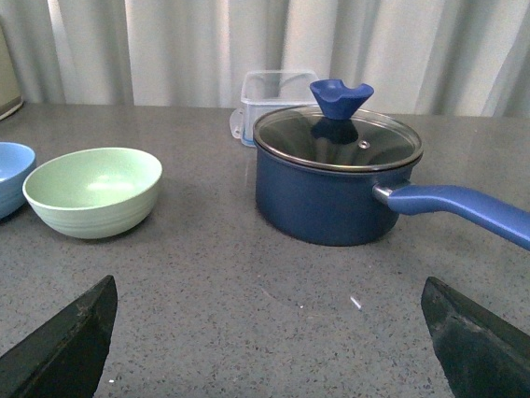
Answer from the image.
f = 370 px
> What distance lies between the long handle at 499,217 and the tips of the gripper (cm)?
approx. 22.5 cm
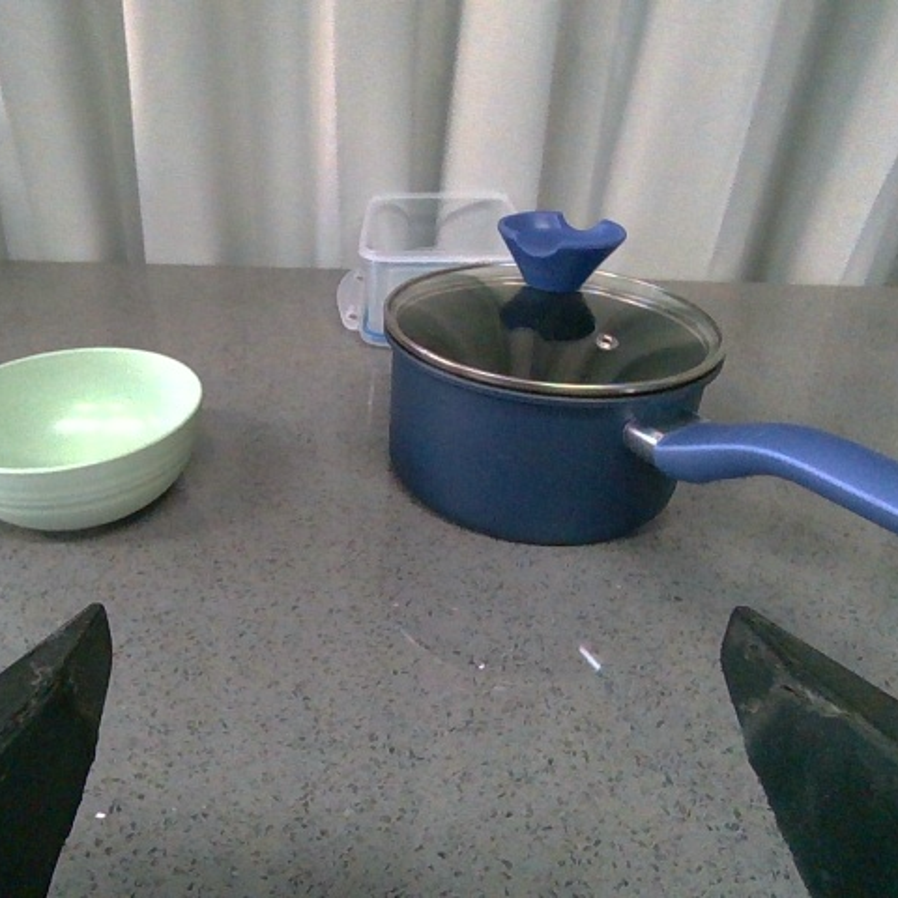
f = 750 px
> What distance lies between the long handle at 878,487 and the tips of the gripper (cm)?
approx. 22.5 cm
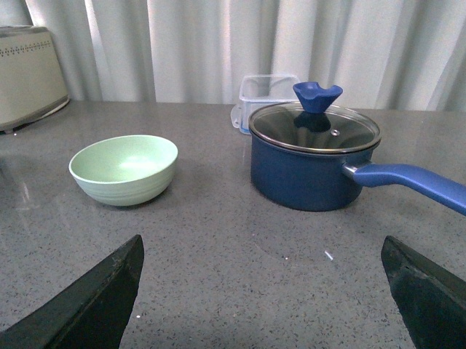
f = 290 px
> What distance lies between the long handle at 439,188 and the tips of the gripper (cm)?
approx. 22.6 cm
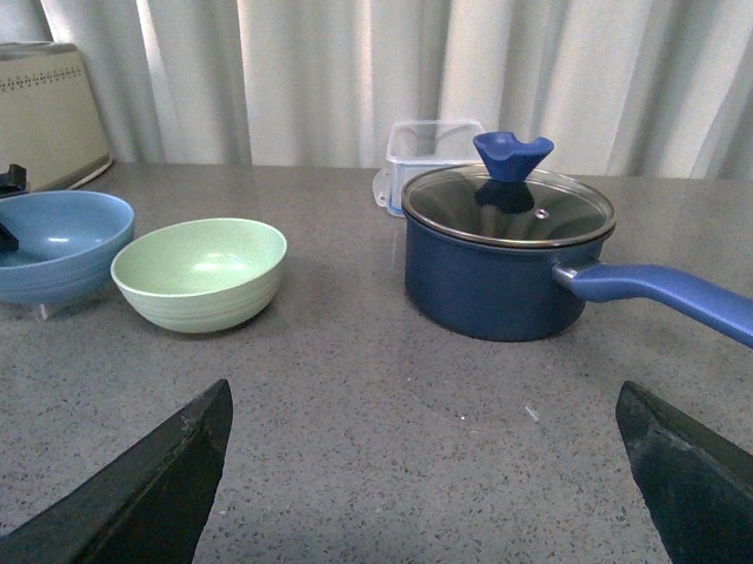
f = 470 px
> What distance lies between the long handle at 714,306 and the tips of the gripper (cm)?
approx. 22.4 cm
